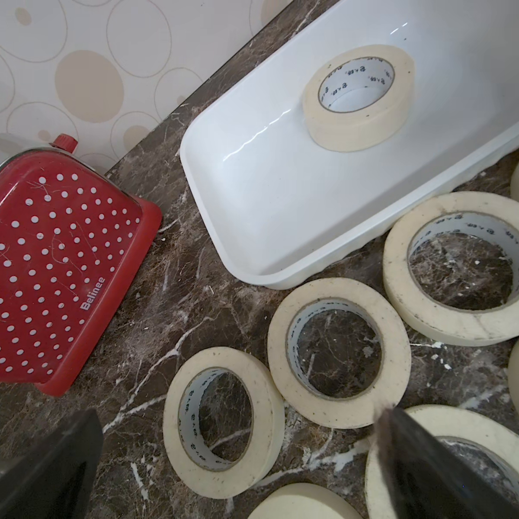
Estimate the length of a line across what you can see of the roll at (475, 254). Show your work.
True size ~ 11.7 cm
Edge pixels: (475, 192), (475, 346)
Apparent size = 346 - 192 = 154 px
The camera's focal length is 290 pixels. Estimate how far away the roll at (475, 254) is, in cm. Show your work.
Distance = focal length * true size / apparent size = 290 * 11.7 / 154 = 22.0 cm
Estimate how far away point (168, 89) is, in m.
0.54
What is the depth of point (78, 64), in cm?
46.1
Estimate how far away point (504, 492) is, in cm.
20.3
